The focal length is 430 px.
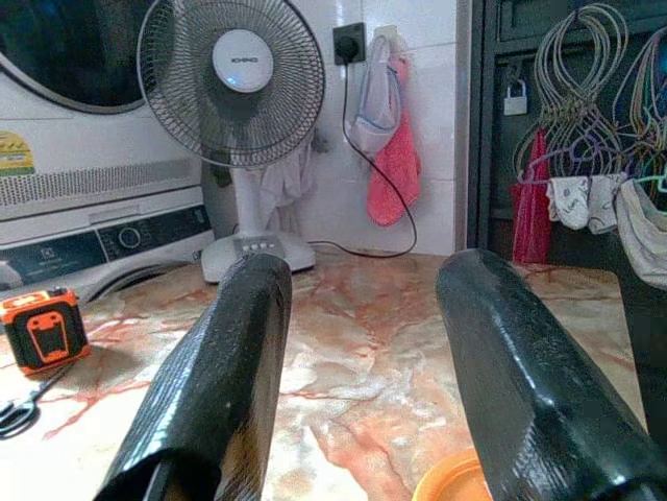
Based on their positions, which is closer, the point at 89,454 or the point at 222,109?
the point at 89,454

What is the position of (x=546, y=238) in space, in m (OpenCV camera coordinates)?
(0.422, -0.022, 0.838)

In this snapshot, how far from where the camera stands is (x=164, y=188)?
43.43 inches

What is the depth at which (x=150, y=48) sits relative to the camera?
0.706m

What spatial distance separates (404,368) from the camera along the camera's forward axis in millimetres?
493

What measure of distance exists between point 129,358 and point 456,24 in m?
0.856

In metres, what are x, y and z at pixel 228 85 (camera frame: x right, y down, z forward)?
(-0.180, -0.278, 0.710)

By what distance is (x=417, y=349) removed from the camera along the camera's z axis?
53.1 cm

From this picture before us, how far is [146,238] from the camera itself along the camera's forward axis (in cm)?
103.3

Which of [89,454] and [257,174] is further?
[257,174]

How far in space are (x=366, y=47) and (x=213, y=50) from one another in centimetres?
39.8

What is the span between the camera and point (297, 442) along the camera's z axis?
39.0 centimetres

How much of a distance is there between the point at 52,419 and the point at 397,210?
0.730 meters

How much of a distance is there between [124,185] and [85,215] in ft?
0.376

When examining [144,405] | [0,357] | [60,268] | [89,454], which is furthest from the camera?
[60,268]

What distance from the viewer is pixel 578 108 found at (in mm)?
810

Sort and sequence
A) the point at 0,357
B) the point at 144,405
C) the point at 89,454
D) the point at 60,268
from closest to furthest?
the point at 144,405 < the point at 89,454 < the point at 0,357 < the point at 60,268

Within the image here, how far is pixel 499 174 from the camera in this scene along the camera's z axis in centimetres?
97.6

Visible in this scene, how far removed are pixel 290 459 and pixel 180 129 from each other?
1.962 ft

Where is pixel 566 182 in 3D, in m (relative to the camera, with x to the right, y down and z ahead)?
(0.421, -0.123, 0.764)

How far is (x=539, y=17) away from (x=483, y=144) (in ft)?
0.877

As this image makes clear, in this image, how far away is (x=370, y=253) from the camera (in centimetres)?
94.3

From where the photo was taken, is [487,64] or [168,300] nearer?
[168,300]
